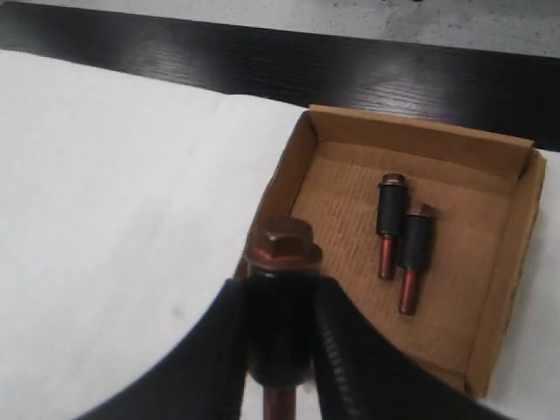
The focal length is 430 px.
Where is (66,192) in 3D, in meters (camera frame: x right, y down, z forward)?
(-0.215, 0.002, 0.432)

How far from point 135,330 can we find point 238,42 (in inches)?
11.28

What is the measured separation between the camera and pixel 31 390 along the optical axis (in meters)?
0.360

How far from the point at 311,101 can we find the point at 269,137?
0.049 meters

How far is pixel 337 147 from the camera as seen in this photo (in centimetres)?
35.0

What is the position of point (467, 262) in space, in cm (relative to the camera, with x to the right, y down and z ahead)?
(12.4, 4.7, 28.5)

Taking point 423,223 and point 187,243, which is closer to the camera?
point 423,223

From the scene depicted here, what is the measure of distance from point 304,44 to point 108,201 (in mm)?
238

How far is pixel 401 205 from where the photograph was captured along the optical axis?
301mm

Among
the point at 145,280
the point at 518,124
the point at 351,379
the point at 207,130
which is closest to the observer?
the point at 351,379

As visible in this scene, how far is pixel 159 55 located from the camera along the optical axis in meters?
0.465

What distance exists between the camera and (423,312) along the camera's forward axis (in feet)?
0.927

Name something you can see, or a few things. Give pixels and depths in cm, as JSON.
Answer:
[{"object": "box", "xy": [420, 141], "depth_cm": 30.7}]

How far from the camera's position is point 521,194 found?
0.895 feet

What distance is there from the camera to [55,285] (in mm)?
392

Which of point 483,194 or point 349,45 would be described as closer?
point 483,194

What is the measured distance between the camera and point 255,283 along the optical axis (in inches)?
4.18

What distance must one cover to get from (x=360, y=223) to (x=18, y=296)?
32.3cm
